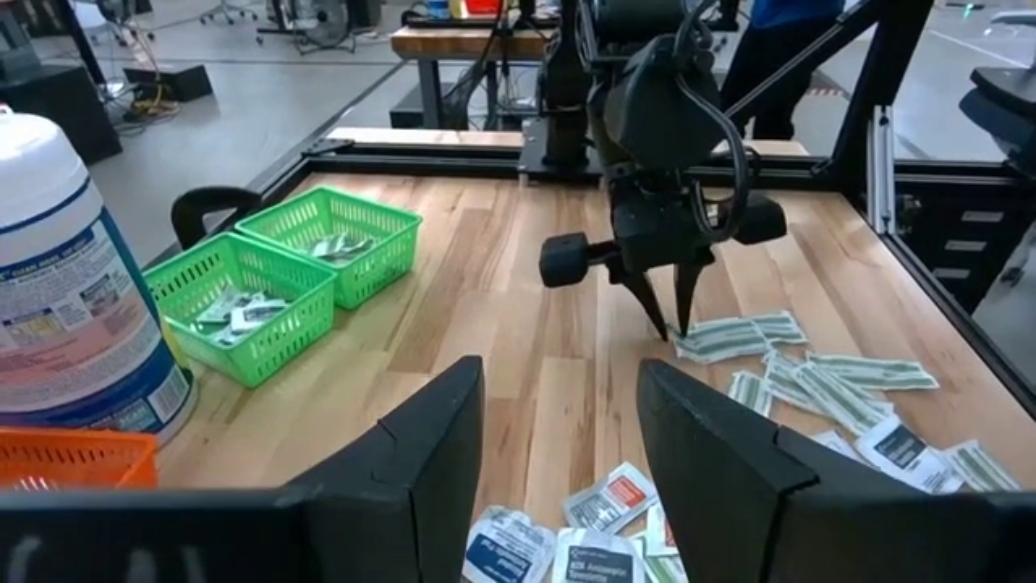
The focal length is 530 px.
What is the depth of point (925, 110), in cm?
306.6
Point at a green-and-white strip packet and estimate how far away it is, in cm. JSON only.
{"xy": [879, 374], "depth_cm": 41.9}
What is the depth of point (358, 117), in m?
3.634
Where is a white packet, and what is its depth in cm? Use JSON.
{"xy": [606, 507], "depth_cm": 33.0}
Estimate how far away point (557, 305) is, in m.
0.501
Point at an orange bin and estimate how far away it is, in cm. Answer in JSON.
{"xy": [59, 459], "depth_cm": 32.0}
